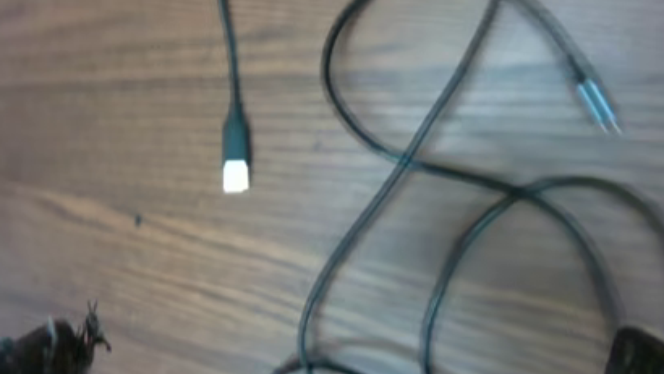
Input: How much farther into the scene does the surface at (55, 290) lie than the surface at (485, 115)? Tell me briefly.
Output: About 88 millimetres further away.
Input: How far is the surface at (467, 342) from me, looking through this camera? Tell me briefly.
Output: Estimated at 279 millimetres.
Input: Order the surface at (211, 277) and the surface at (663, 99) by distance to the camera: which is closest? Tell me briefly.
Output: The surface at (663, 99), it seems.
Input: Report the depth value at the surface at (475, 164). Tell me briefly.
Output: Approximately 271 millimetres.
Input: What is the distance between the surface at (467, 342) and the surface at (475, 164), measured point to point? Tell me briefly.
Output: 94 millimetres or so.
